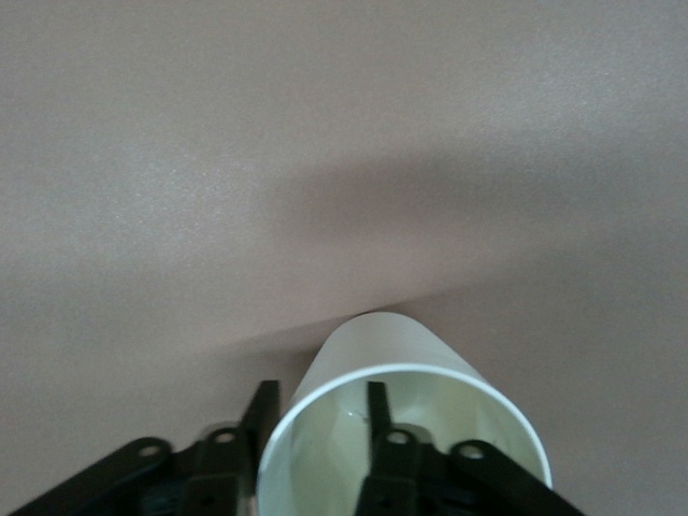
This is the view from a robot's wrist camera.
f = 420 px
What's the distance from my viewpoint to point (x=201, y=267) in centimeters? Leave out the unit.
17.9
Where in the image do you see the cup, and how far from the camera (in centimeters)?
(x=398, y=344), 12.8 centimeters
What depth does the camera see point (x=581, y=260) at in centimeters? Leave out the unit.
18.4
